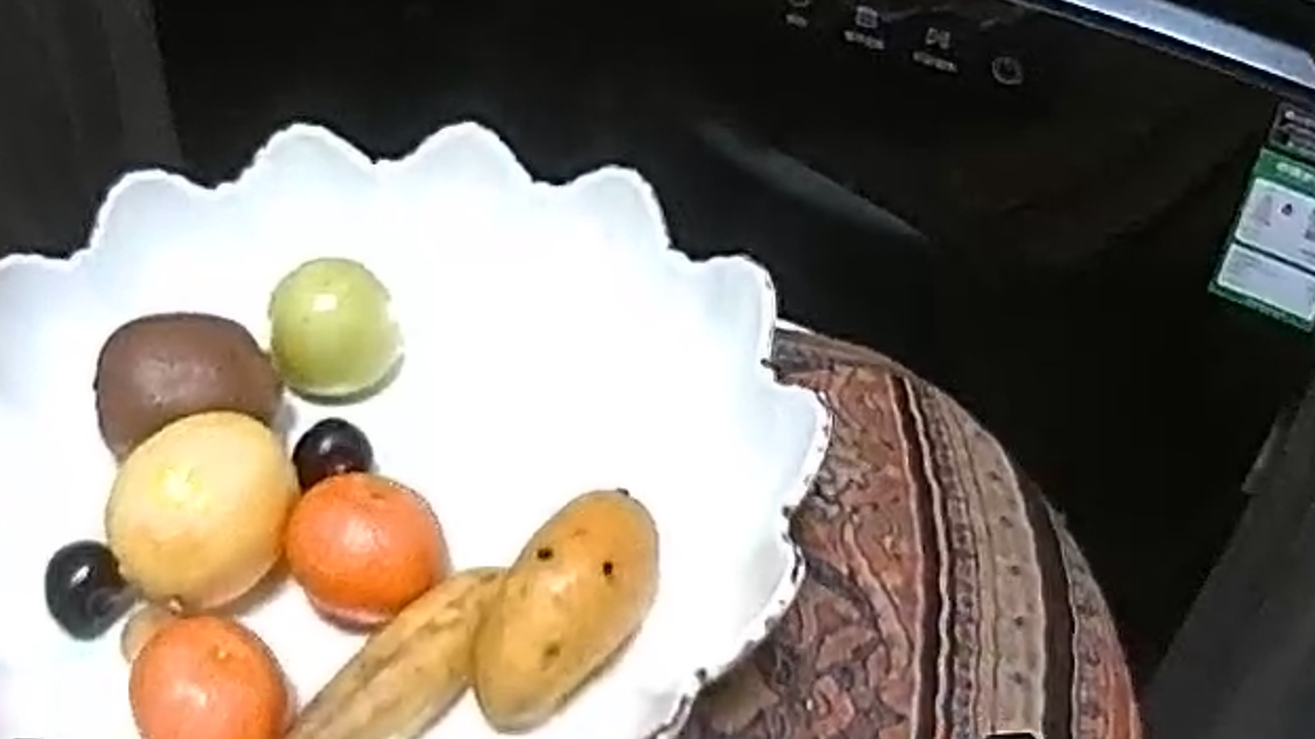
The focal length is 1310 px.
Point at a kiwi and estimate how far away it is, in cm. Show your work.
Pixel: (180, 375)
Opposite edges: (95, 397), (269, 357)
Size in the image = sqrt((269 - 95)**2 + (397 - 357)**2) = 179 px
Actual size ~ 6.0 cm
Distance from the camera = focal length * actual size / size in the image = 1310 * 6.0 / 179 = 43.9 cm
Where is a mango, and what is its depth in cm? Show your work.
Pixel: (567, 609)
Opposite edges: (482, 711), (647, 512)
Size in the image = sqrt((647 - 482)**2 + (711 - 512)**2) = 259 px
Actual size ~ 7.3 cm
Distance from the camera = focal length * actual size / size in the image = 1310 * 7.3 / 259 = 36.9 cm
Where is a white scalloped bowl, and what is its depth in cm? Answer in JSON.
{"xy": [626, 295], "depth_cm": 44.5}
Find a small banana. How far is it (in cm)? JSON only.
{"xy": [382, 683], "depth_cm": 34.7}
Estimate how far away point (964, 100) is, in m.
0.455
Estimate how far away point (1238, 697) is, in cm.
55.5
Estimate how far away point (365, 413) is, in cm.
46.2
